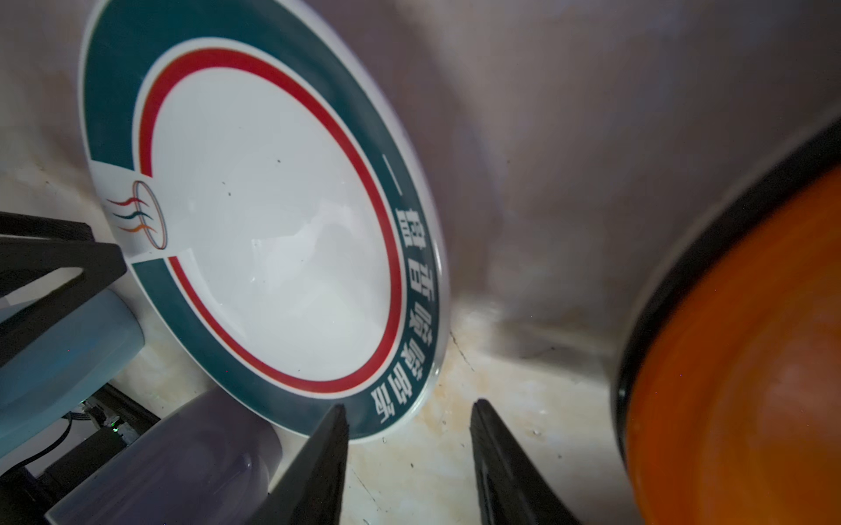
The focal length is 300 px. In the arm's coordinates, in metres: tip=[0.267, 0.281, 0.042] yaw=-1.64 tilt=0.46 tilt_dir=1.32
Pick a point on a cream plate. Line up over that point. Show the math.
Cream plate: at (264, 192)
Where the gripper would land: (423, 386)
Gap right in the picture: about -0.068 m
Gap up in the picture: about 0.059 m
Picture right, in the arm's axes = (cos(yaw), sin(yaw)) = (cos(-1.64), sin(-1.64)) = (-0.069, -0.998)
Picture up, in the arm's axes = (-sin(yaw), cos(yaw)) = (0.998, -0.069)
Move = gap right * picture right + gap up * picture up = -0.068 * (-0.069, -0.998) + 0.059 * (0.998, -0.069) = (0.064, 0.064) m
New position = tip + move = (0.267, 0.281) + (0.064, 0.064) = (0.331, 0.345) m
Distance to move = sqrt(0.064^2 + 0.064^2) = 0.091 m
Lined up to begin with (within 0.02 m)? 0.091 >= 0.02, so no
